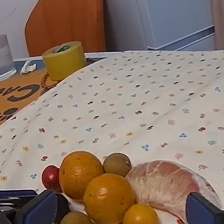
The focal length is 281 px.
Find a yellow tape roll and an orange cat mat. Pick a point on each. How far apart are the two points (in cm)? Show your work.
Yellow tape roll: at (64, 60), depth: about 49.6 cm
Orange cat mat: at (7, 102), depth: about 49.5 cm
Offset across the image: about 13.2 cm
Depth offset = 49.6 - 49.5 = 0.1 cm
Total distance = sqrt(offset across the image^2 + depth offset^2) = sqrt(13.2^2 + 0.1^2) = 13.2 cm
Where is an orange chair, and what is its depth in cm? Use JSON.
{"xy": [67, 16], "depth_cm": 110.2}
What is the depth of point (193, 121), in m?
0.300
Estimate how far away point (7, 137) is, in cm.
36.5
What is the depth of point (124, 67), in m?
0.480
